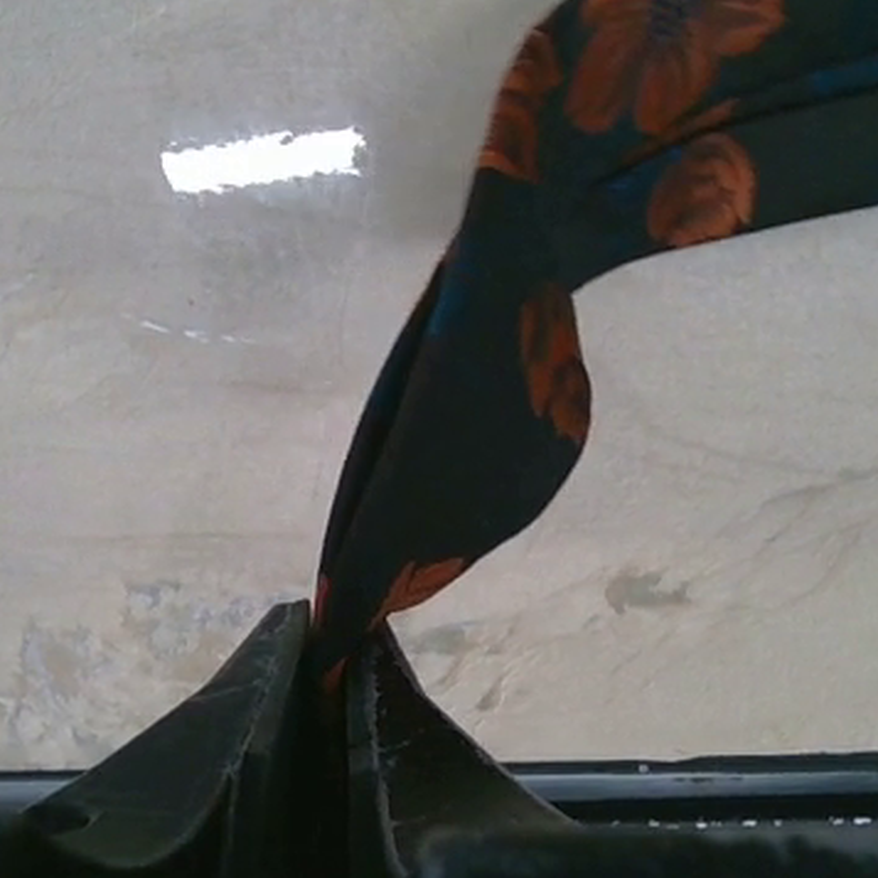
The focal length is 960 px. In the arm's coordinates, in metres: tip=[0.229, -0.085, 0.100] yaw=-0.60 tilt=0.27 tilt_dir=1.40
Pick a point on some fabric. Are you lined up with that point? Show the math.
Fabric: pixel (876, 35)
Spot straight below the gripper: (387, 352)
Error right in the picture: about 0.088 m
Error up in the picture: about 0.073 m
Picture right, in the arm's axes = (cos(yaw), sin(yaw)) = (cos(-0.60), sin(-0.60)) = (0.825, -0.565)
Picture up, in the arm's axes = (-sin(yaw), cos(yaw)) = (0.565, 0.825)
Move = error right * picture right + error up * picture up = 0.088 * (0.825, -0.565) + 0.073 * (0.565, 0.825) = (0.114, 0.011) m
Target = tip + move = (0.229, -0.085) + (0.114, 0.011) = (0.343, -0.074) m
Distance to move = sqrt(0.114^2 + 0.011^2) = 0.115 m
Lined up (within 0.02 m)? 0.115 >= 0.02, so no
